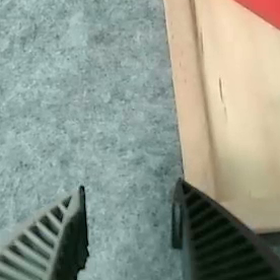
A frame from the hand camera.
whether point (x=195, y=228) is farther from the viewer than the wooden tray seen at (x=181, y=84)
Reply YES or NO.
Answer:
NO
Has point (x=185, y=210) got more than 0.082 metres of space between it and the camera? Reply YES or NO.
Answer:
YES
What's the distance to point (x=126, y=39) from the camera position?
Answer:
18.4 centimetres
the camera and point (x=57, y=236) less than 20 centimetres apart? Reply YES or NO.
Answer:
YES
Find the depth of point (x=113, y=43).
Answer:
18.6 centimetres
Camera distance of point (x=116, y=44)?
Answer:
18.5 centimetres
